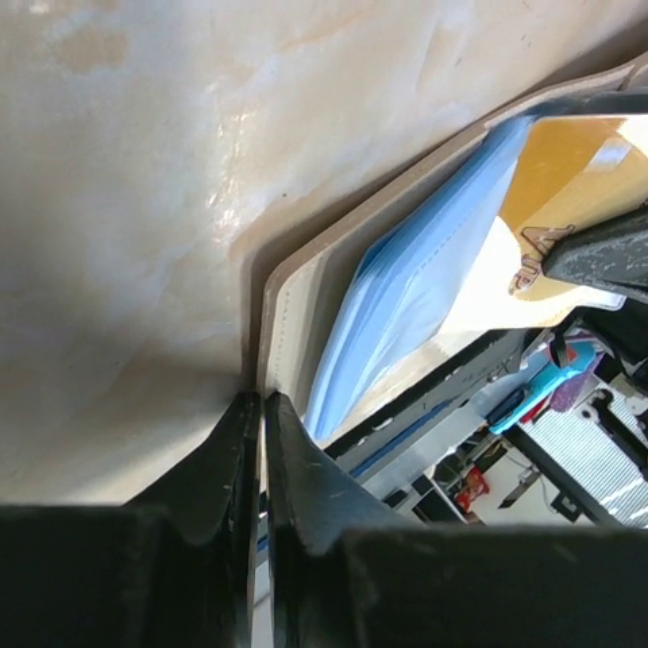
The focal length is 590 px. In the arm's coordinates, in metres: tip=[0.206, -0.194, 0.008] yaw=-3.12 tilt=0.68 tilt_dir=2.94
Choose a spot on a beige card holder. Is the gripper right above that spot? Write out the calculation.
Beige card holder: pixel (308, 282)
Spot straight below the gripper: (254, 397)
Offset right in the picture ≈ 0.010 m
Offset up in the picture ≈ 0.047 m
Picture right, in the arm's axes = (cos(yaw), sin(yaw)) = (cos(-3.12), sin(-3.12)) = (-1.000, -0.022)
Picture up, in the arm's axes = (-sin(yaw), cos(yaw)) = (0.022, -1.000)
Move = offset right · picture right + offset up · picture up = 0.010 · (-1.000, -0.022) + 0.047 · (0.022, -1.000) = (-0.009, -0.047) m
Target = tip + move = (0.206, -0.194) + (-0.009, -0.047) = (0.197, -0.241) m
Length of the move = √((-0.009)² + (-0.047)²) = 0.048 m
Lined up (within 0.02 m)? 0.048 ≥ 0.02, so no
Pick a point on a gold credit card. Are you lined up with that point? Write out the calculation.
Gold credit card: pixel (602, 162)
Spot straight below the gripper: (254, 397)
Offset right in the picture ≈ 0.092 m
Offset up in the picture ≈ 0.041 m
Picture right, in the arm's axes = (cos(yaw), sin(yaw)) = (cos(-3.12), sin(-3.12)) = (-1.000, -0.022)
Picture up, in the arm's axes = (-sin(yaw), cos(yaw)) = (0.022, -1.000)
Move = offset right · picture right + offset up · picture up = 0.092 · (-1.000, -0.022) + 0.041 · (0.022, -1.000) = (-0.091, -0.043) m
Target = tip + move = (0.206, -0.194) + (-0.091, -0.043) = (0.115, -0.237) m
Length of the move = √((-0.091)² + (-0.043)²) = 0.101 m
Lined up (within 0.02 m)? 0.101 ≥ 0.02, so no
